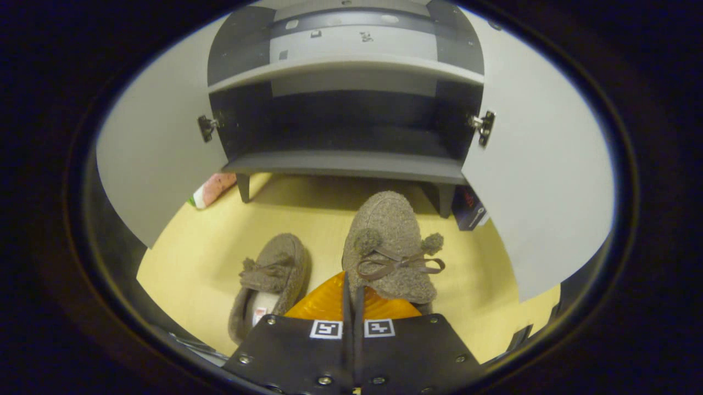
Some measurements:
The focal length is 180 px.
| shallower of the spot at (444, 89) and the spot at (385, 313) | the spot at (385, 313) |
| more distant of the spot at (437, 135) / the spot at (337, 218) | the spot at (437, 135) |
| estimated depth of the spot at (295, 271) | 7.5 inches |
